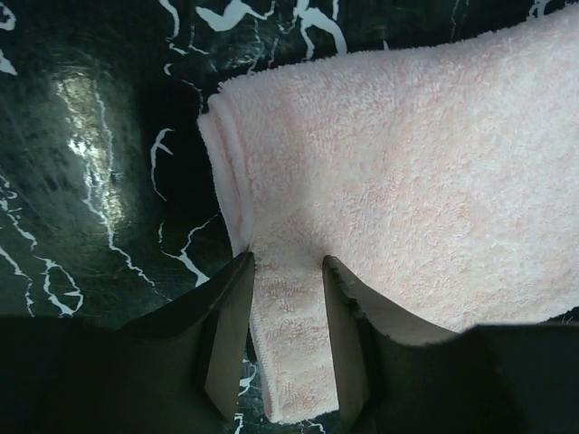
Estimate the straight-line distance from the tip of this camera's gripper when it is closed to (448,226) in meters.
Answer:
0.081

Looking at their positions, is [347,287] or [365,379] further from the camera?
[347,287]

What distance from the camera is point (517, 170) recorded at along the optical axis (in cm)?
16.6

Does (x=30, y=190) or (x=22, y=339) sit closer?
(x=22, y=339)

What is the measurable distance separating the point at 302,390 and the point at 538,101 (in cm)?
17.4

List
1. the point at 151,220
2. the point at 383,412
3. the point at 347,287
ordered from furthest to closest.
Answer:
the point at 151,220, the point at 347,287, the point at 383,412

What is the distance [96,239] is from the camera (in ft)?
0.436

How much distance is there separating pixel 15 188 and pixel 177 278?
0.066 meters

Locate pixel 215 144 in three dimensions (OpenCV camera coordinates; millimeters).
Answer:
(-26, -27, 124)

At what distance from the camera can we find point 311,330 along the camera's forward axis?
0.167m

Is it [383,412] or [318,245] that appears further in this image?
[318,245]

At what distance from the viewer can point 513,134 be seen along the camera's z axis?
0.511ft

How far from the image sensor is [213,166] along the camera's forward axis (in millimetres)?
128

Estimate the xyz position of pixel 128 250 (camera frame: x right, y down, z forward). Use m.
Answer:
(-0.064, 0.012, 0.139)

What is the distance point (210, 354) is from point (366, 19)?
122 millimetres

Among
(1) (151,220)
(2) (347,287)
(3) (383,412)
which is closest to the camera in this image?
(3) (383,412)

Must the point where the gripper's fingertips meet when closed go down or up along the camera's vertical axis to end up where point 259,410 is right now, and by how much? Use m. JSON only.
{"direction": "down", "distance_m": 0.093}

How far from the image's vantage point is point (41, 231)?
0.126 meters

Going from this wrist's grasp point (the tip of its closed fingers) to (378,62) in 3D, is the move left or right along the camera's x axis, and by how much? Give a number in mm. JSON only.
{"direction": "right", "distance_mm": 34}

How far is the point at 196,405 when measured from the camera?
6.9 cm

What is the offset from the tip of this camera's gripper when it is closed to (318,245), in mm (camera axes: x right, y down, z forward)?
(14, -9, 2)

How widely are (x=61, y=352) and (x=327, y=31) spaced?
0.414ft

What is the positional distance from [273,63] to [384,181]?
0.209ft

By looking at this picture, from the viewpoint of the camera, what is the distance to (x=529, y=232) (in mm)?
188

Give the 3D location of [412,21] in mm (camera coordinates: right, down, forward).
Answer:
(46, -75, 132)

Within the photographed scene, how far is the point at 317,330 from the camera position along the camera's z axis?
16.8 cm

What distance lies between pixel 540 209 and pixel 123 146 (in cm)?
19.9
